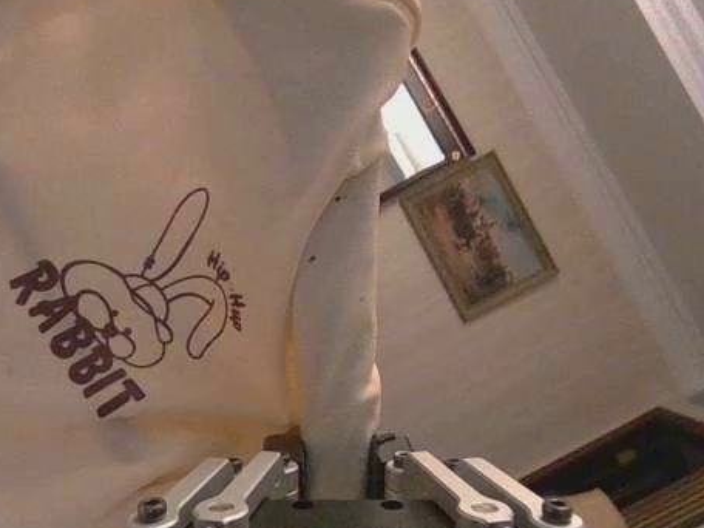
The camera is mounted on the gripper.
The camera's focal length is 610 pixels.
| lens-to-point (x=562, y=11) distance | 3.3 m |
| point (x=644, y=308) camera depth | 3.7 m |
| point (x=541, y=417) behind point (x=692, y=139) (depth) | 0.8 m |
| depth to point (x=616, y=389) | 3.6 m |
| point (x=485, y=142) distance from lens | 3.7 m |
